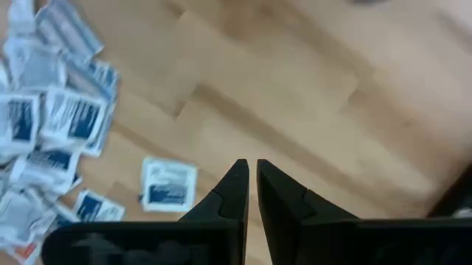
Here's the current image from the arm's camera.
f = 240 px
width of the small white packet near (167, 175) (centimeters)	5.3
estimated 3D distance, the small white packet near (167, 175) to the blue-printed packet near (18, 105) (centimeters)	14.3
